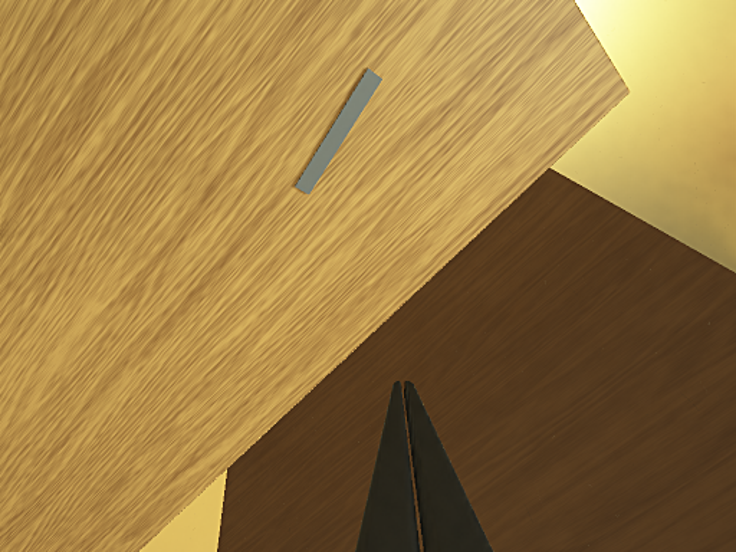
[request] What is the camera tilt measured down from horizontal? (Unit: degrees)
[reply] 59
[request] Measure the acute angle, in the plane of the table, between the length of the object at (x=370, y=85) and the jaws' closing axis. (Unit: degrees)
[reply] 54
